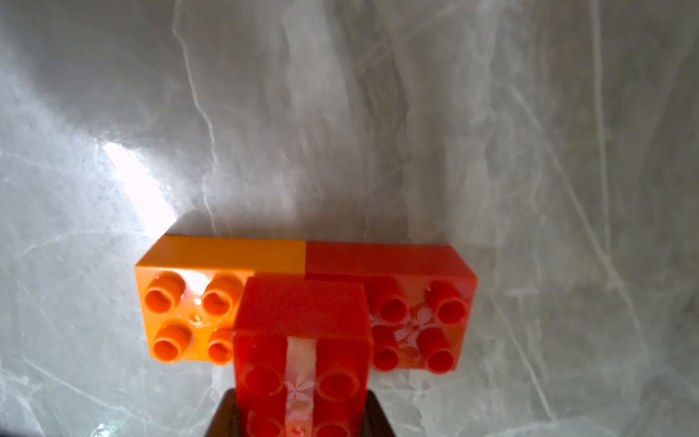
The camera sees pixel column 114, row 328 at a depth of 11.3 centimetres.
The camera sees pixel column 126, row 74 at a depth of 8.5 centimetres.
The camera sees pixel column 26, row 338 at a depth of 11.0 centimetres.
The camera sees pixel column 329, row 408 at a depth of 7.8 centimetres.
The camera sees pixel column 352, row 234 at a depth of 11.0 centimetres.
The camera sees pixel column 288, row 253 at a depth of 10.1 centimetres.
